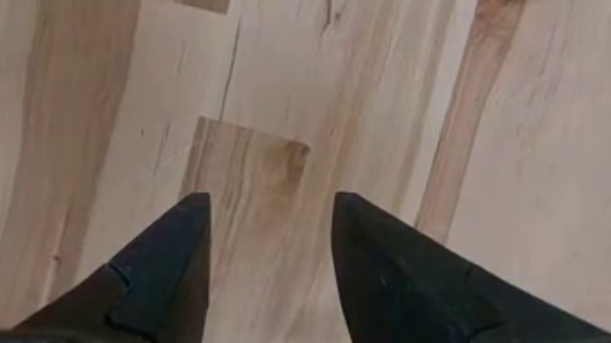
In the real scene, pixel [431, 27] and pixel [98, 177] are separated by 5.5 inches, point to point.
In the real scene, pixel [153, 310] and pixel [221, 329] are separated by 6.6 inches, point to point.
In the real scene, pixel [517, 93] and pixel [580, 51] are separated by 1.0 inches, point to point.
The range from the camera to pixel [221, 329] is 8.8 inches.
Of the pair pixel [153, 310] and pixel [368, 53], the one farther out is pixel [368, 53].
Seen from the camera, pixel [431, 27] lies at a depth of 8.3 inches.
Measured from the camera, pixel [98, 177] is 8.6 inches away.
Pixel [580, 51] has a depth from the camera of 8.3 inches.
